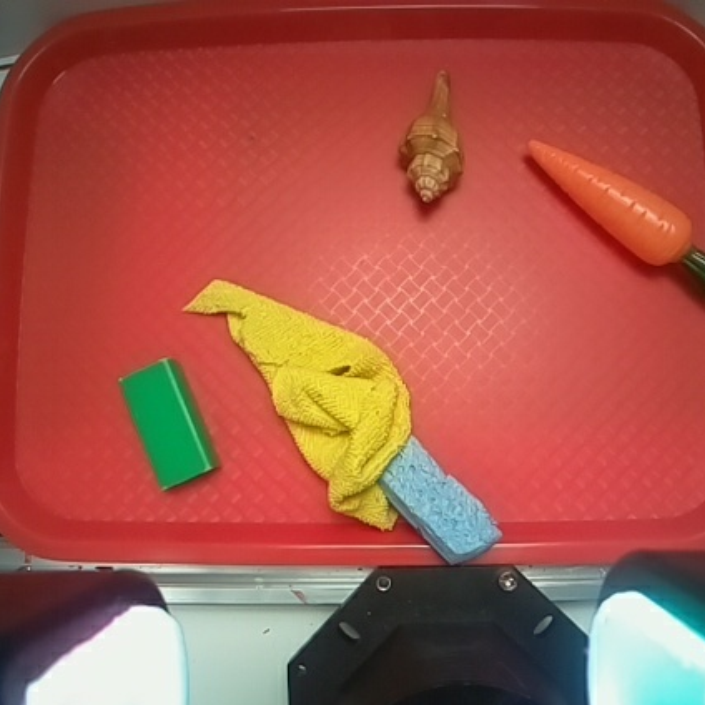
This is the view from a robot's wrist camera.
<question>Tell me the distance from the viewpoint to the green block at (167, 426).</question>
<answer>approx. 27.1 cm</answer>
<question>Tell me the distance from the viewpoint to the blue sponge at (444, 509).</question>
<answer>approx. 25.4 cm</answer>
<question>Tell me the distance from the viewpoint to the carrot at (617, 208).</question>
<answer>approx. 26.8 cm</answer>
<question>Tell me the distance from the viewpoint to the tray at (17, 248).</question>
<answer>approx. 28.7 cm</answer>
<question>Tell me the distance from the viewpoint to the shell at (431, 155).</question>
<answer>approx. 26.9 cm</answer>
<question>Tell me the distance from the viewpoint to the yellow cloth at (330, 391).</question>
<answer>approx. 26.2 cm</answer>
